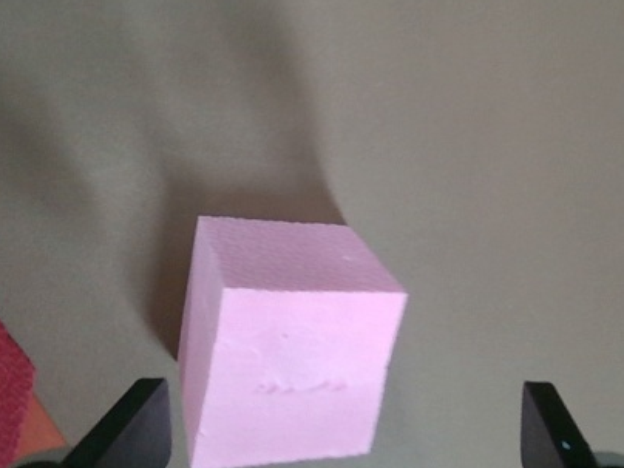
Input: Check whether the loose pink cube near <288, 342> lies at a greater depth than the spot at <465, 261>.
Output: no
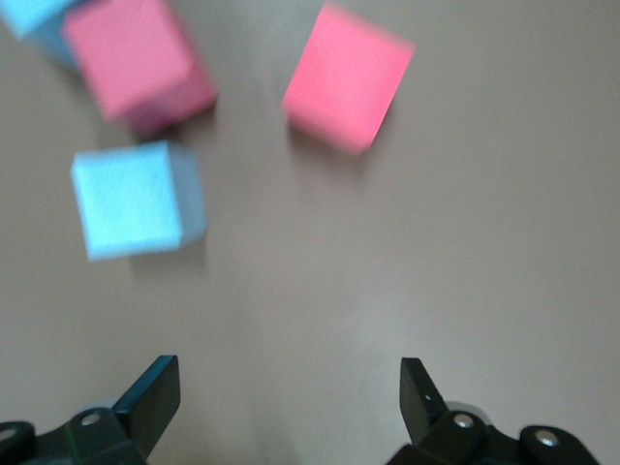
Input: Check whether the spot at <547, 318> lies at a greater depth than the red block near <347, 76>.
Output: yes
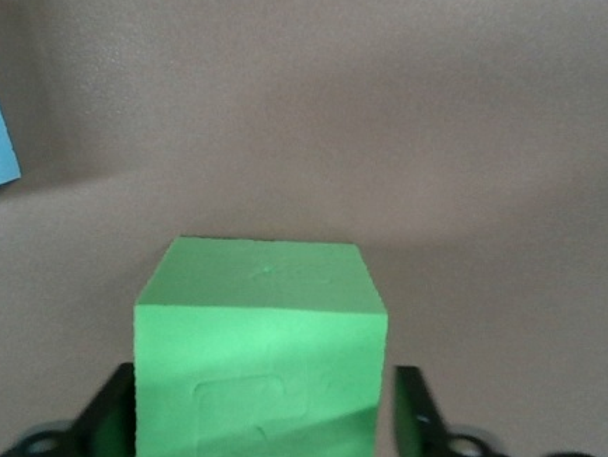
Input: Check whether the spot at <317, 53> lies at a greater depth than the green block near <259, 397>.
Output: yes
